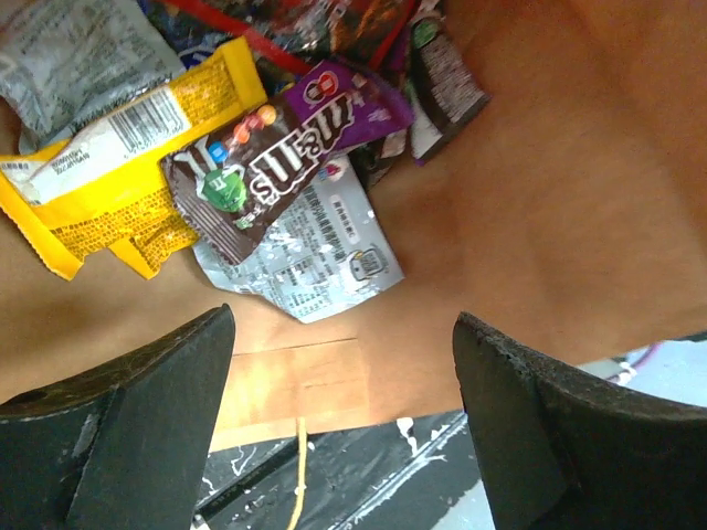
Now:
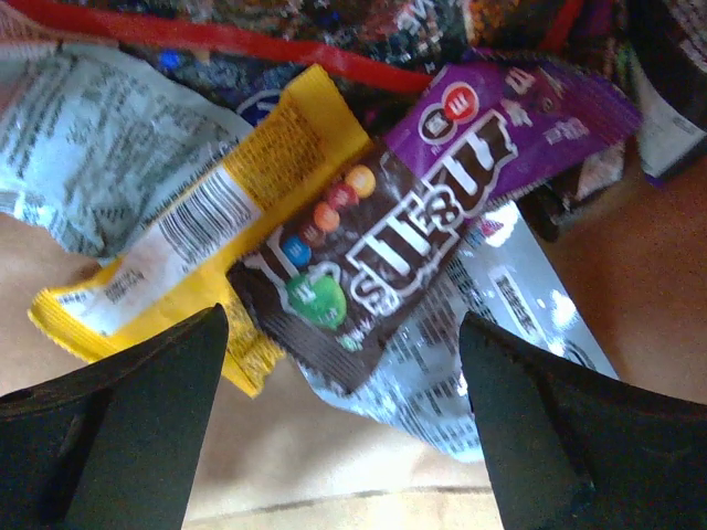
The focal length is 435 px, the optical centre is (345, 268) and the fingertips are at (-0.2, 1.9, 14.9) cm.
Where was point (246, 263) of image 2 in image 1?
[176, 158]
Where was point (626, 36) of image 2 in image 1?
[409, 75]
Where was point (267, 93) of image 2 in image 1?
[202, 48]
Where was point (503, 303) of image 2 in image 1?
[336, 217]
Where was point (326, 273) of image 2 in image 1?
[235, 171]
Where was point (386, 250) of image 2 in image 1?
[274, 163]
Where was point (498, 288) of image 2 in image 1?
[334, 207]
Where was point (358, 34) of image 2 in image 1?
[271, 27]
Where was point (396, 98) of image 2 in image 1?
[283, 75]
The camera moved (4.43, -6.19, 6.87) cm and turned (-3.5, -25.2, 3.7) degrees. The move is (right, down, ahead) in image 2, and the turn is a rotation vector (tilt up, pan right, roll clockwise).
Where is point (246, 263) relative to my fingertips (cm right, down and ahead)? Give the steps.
In image 1: (176, 158)
Lens distortion: small
With the camera's turn undone = (176, 158) rotated by (3.5, 25.2, -3.7) degrees = (367, 142)
Shift in x = 367 - 246 = 121 px
Pixels from centre = 367 - 345 = 22 px
Depth = (focal length * move right - pixels from centre * move ahead) / shift = (435 * 4.43 - 22 * 6.87) / 121 = (1927.05 - 151.14) / 121 = 1775.91 / 121 = 14.7 cm
Right of the camera = (x - centre x) * depth / focal length = (246 - 345) * 14.7 / 435 = -3.3 cm
Down from the camera = (y - centre y) * depth / focal length = (263 - 268) * 14.7 / 435 = -0.2 cm
Offset = (right, down, depth) - fingertips = (-3.3, -0.2, 14.7) - (-0.2, 1.9, 14.9) = (-3.1, -2.1, -0.2) cm
If I closed now, would that point be between the fingertips? maybe
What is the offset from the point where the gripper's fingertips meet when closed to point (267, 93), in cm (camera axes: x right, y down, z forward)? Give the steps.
In image 1: (202, 48)
Lens distortion: small
With the camera's turn undone = (202, 48) rotated by (3.5, 25.2, -3.7) degrees = (383, 29)
Shift in x = 383 - 267 = 116 px
Pixels from centre = 383 - 345 = 38 px
Depth = (focal length * move right - pixels from centre * move ahead) / shift = (435 * 4.43 - 38 * 6.87) / 116 = (1927.05 - 261.06) / 116 = 1665.99 / 116 = 14.4 cm
Right of the camera = (x - centre x) * depth / focal length = (267 - 345) * 14.4 / 435 = -2.6 cm
Down from the camera = (y - centre y) * depth / focal length = (93 - 268) * 14.4 / 435 = -5.8 cm
Offset = (right, down, depth) - fingertips = (-2.6, -5.8, 14.4) - (-0.2, 1.9, 14.9) = (-2.4, -7.7, -0.5) cm
If I closed now, would that point be between the fingertips? no
